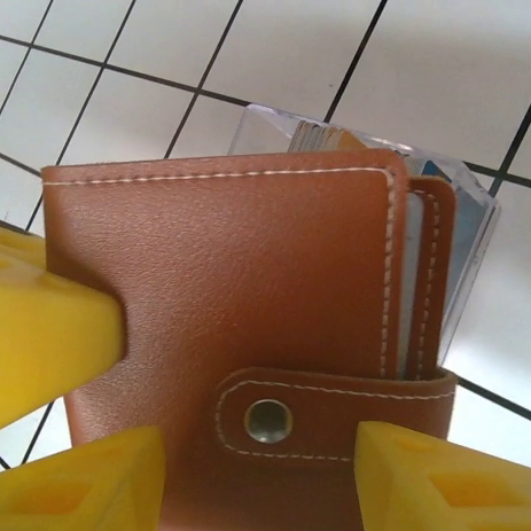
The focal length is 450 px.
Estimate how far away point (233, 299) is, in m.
0.09
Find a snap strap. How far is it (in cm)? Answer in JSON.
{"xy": [271, 421], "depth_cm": 9.2}
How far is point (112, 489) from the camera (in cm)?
6.6
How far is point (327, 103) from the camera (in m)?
0.27
